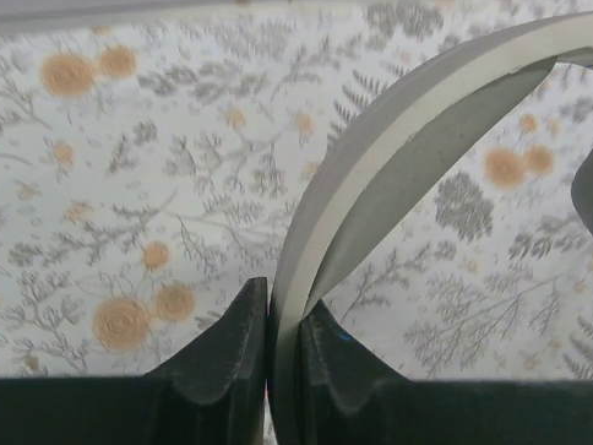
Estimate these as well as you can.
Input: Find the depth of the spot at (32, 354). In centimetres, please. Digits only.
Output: 33.1
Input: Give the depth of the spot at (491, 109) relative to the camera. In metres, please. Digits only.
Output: 0.121
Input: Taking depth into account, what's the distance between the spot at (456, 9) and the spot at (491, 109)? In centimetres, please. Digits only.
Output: 41.9
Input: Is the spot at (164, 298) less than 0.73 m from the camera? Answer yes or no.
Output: yes
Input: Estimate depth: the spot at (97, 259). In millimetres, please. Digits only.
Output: 355
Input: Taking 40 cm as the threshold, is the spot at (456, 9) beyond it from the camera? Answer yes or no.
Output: yes
